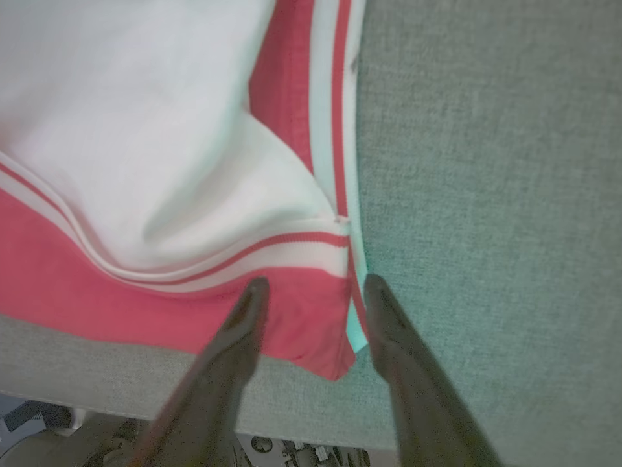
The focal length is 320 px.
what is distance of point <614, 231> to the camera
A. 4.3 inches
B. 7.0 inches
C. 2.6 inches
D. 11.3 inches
A. 4.3 inches

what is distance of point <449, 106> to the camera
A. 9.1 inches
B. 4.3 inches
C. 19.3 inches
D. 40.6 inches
B. 4.3 inches

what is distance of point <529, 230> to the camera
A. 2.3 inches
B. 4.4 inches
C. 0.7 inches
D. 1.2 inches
B. 4.4 inches

